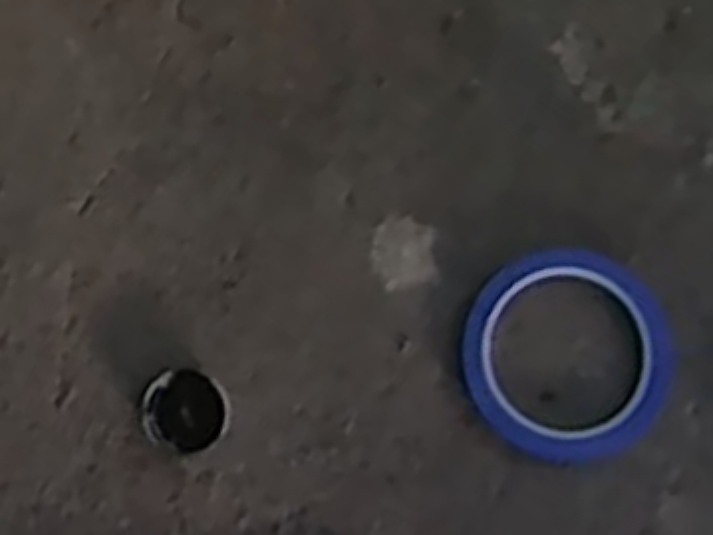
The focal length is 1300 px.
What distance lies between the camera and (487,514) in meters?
0.64

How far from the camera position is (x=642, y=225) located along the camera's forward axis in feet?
2.20

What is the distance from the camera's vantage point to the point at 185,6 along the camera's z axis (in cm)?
67.0

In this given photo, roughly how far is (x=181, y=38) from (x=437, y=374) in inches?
8.49

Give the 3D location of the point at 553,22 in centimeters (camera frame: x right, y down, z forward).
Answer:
(10.1, -12.7, 68.1)

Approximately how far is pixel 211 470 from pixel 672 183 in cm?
27.3

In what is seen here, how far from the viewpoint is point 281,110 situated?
0.67 meters

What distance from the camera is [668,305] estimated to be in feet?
2.17

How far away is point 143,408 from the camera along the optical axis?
2.045ft

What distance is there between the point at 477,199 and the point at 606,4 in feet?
0.41

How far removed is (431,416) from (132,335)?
0.500ft

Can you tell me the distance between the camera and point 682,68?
0.68 meters

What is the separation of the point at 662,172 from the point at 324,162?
0.17m

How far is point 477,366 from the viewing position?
0.65m

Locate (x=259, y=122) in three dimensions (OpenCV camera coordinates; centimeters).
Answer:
(-5.0, -7.4, 66.4)

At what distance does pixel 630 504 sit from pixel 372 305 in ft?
0.51

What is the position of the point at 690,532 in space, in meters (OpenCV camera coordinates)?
(0.157, 0.125, 0.644)

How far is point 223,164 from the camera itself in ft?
2.16
